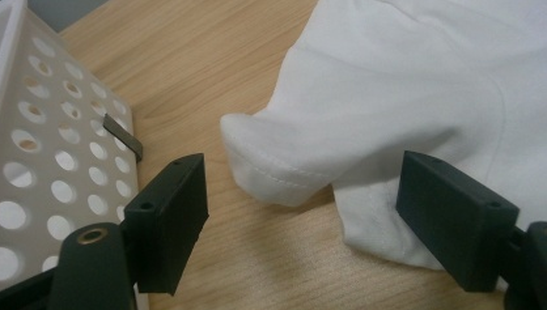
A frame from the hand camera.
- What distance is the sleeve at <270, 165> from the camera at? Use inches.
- I'd say 3.7 inches.
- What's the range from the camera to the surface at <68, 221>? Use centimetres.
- 10.1 centimetres from the camera.
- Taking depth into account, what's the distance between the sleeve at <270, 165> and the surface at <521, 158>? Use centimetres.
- I get 8.7 centimetres.
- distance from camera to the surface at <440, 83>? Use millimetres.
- Around 104 millimetres.
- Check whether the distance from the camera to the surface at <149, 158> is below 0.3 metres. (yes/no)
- Yes
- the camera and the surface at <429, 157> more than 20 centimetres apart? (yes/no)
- No
